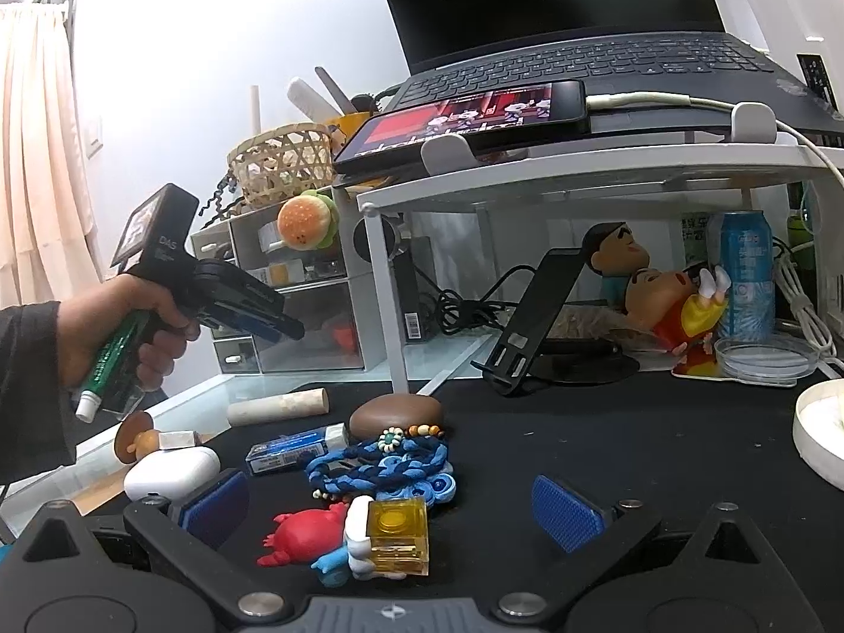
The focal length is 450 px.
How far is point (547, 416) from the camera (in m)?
0.25
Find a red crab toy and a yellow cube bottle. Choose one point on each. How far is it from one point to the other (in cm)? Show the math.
Red crab toy: at (304, 535), depth ≈ 14.4 cm
Yellow cube bottle: at (398, 532), depth ≈ 14.3 cm
Difference in the image plane ≈ 3.2 cm
Depth difference = 14.4 - 14.3 = 0.1 cm
Straight-line distance = √(difference in the image plane² + depth difference²) = √(3.2² + 0.1²) = 3.2 cm
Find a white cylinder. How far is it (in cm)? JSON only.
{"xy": [304, 403], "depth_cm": 32.8}
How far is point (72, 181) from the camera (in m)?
0.80
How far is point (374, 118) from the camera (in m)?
0.30
